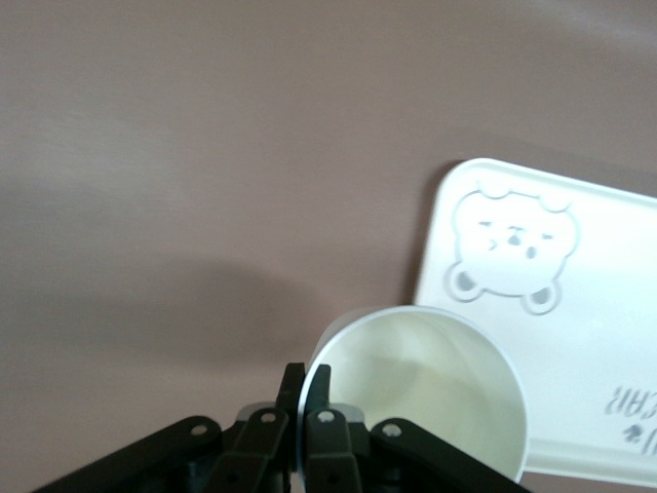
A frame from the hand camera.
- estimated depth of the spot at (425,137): 28.5cm
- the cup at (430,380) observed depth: 19.4cm
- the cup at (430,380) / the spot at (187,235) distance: 18.0cm
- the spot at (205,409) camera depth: 27.8cm
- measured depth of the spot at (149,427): 27.4cm
